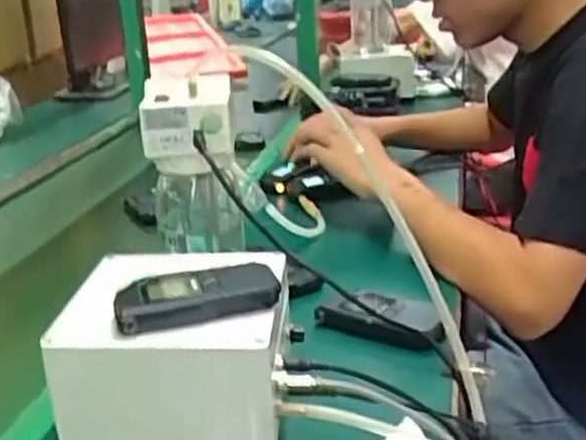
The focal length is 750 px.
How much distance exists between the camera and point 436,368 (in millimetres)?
642

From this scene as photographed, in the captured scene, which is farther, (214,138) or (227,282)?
(214,138)

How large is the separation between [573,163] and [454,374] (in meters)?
0.24

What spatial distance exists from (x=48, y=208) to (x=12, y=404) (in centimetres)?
39.0

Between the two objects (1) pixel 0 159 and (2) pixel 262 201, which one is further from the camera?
(1) pixel 0 159

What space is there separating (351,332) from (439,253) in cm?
13.7

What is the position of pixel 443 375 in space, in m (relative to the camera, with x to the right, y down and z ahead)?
(0.126, 0.131, 0.634)

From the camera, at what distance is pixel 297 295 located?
30.34 inches

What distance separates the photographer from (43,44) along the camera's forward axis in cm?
172.4

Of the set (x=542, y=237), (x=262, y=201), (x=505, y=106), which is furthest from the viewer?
(x=505, y=106)

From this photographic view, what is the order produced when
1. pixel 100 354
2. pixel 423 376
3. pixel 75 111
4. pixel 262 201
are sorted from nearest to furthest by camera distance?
pixel 100 354
pixel 423 376
pixel 262 201
pixel 75 111

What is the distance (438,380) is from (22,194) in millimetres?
719

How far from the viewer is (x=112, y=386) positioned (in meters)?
0.50

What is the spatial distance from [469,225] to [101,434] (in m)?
0.45

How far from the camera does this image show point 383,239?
97.5cm

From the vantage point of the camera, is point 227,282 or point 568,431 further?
point 568,431

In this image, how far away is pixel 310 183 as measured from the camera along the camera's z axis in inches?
42.07

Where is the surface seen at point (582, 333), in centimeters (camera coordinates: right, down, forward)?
(31.9, 12.6, 85.3)

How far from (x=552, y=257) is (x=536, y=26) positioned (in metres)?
0.39

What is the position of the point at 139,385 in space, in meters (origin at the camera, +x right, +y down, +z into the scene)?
(-0.105, 0.113, 0.500)

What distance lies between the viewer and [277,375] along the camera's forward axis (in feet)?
1.73

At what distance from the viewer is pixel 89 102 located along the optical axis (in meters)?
1.82

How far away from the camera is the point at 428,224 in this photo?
2.583ft
